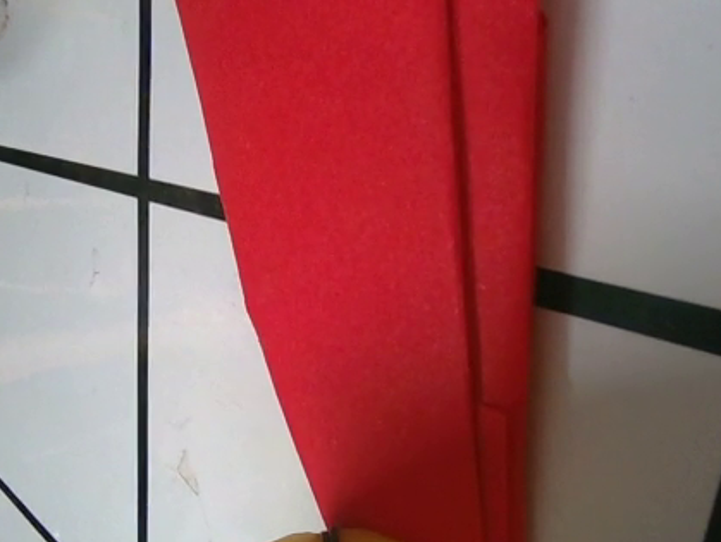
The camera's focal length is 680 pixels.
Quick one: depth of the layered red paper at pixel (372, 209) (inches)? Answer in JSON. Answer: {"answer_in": 3.1}
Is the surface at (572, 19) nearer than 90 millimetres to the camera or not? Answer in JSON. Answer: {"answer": true}
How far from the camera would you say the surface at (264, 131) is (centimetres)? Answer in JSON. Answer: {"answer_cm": 8.8}
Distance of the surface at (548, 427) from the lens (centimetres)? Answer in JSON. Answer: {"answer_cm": 7.2}
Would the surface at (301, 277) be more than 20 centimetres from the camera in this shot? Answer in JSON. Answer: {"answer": false}
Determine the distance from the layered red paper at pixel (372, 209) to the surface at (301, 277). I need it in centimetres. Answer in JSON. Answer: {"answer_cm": 1.5}
